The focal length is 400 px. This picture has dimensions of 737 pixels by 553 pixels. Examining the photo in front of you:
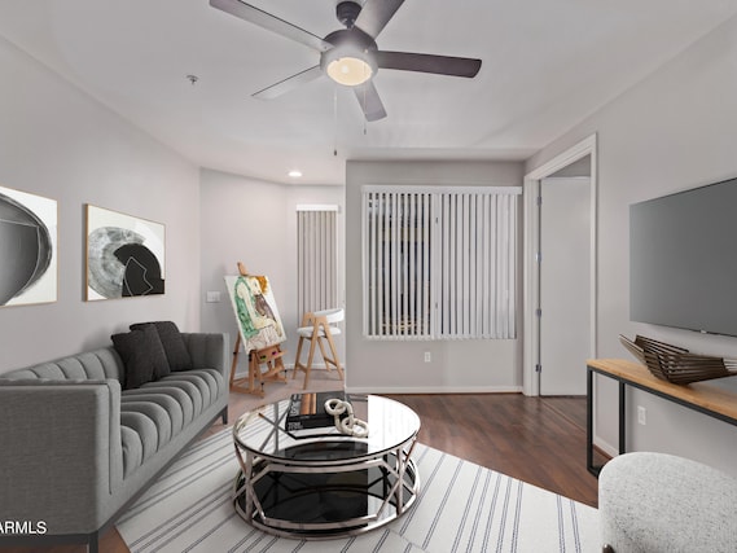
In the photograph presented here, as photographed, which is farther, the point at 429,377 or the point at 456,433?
the point at 429,377

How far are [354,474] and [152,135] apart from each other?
11.3 feet

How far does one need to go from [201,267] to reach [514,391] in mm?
4008

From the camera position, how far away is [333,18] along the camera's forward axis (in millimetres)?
2009

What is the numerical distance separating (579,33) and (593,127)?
126 cm

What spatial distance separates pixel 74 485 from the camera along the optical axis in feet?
5.74

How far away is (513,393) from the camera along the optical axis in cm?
448

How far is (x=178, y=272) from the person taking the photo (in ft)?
14.1

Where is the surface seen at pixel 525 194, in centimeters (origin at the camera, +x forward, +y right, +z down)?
(439, 174, -91)

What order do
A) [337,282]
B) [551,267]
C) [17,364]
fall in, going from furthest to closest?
[337,282] > [551,267] > [17,364]

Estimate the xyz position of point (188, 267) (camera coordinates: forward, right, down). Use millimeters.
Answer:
(4574, -2084, -106)

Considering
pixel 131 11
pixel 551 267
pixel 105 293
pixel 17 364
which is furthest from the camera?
pixel 551 267

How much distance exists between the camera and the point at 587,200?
4325mm

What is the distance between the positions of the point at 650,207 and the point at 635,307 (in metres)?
0.66

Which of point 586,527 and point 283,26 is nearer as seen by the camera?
point 283,26

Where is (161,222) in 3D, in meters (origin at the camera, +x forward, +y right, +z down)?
(3.93, -2.06, -0.54)

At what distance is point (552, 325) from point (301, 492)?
324cm

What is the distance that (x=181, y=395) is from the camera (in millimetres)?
2670

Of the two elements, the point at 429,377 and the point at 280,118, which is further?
the point at 429,377

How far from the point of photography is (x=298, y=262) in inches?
222

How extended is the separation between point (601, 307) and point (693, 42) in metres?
1.80

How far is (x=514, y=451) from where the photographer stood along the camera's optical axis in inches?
119

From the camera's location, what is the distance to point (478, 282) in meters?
4.47
